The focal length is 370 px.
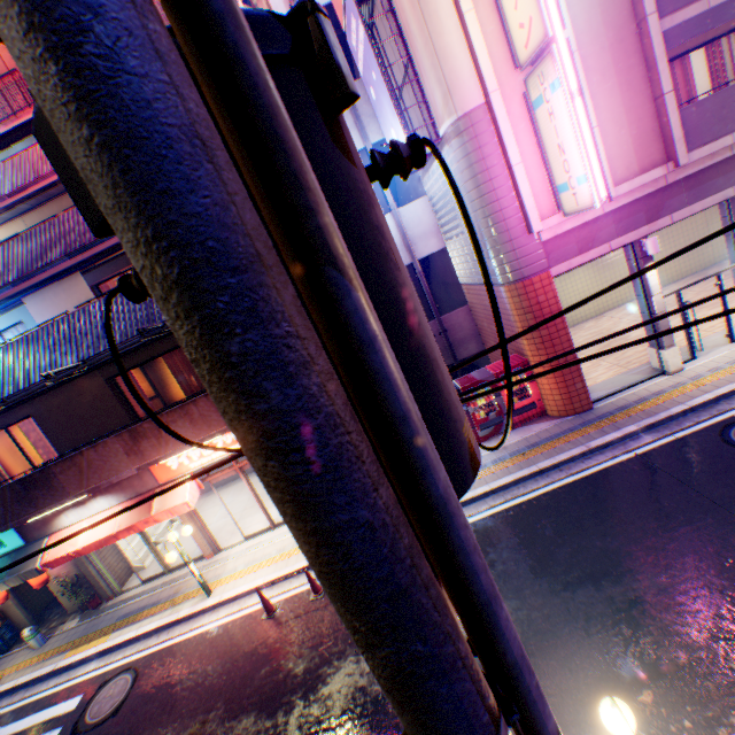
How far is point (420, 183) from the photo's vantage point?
47.1 ft

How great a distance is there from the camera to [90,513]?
1175cm

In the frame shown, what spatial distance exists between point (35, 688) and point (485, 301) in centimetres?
1820

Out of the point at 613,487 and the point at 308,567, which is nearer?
the point at 613,487

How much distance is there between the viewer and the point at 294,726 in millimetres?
6629

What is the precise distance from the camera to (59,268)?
432 inches

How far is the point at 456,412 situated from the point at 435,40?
11295mm

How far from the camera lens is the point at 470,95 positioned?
9195 millimetres

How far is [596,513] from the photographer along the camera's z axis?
26.3ft

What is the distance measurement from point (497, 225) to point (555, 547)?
26.4 feet

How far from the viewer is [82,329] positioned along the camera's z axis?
32.9ft

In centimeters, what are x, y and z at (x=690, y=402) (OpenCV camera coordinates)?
(847, 92, 963)

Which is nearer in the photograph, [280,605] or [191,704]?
[191,704]

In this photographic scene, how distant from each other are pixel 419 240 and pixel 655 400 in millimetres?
9545

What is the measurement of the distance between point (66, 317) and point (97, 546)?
6896 millimetres

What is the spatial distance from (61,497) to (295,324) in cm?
1355

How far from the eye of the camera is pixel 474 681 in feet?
2.49

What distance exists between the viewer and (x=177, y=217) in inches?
19.2

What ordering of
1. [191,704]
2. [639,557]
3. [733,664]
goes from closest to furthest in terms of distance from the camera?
1. [733,664]
2. [639,557]
3. [191,704]

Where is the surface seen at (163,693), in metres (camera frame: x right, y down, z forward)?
(-4.75, 7.58, 8.55)

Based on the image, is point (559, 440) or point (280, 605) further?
point (559, 440)

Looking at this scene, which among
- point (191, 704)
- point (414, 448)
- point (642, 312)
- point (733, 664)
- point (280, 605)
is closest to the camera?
point (414, 448)

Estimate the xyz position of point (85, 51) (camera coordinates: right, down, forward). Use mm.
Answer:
(-339, -380, 442)
